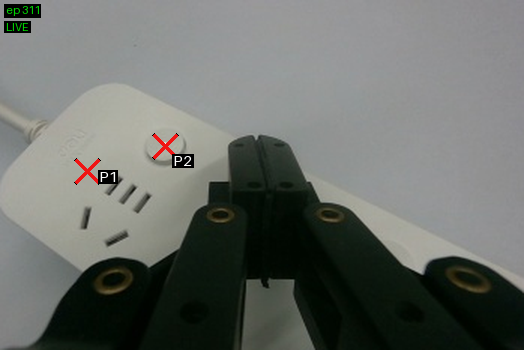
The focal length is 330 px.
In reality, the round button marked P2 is 1.5 cm wide.
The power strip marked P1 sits 11.5 cm from the camera.
